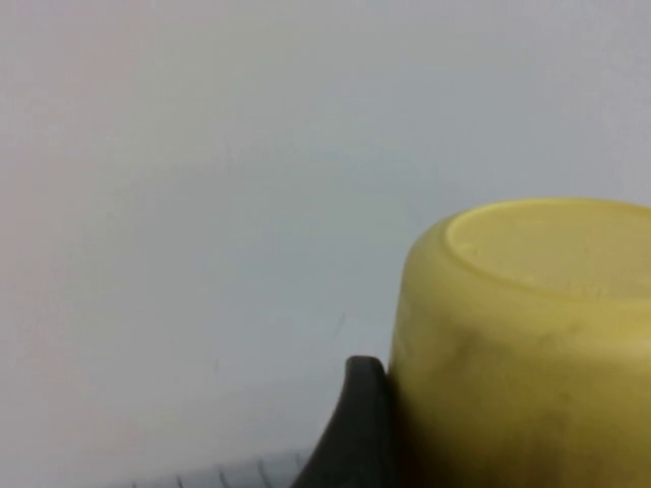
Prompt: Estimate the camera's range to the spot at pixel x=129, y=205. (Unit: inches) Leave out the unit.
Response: 20.2

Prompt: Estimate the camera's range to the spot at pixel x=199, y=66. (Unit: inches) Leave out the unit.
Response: 18.8

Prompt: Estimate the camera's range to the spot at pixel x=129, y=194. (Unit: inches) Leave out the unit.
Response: 20.0

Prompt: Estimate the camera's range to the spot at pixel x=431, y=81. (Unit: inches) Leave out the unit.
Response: 20.2

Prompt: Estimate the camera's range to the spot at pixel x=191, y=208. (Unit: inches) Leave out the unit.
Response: 20.7

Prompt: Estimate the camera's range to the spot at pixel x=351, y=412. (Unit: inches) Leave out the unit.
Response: 3.7

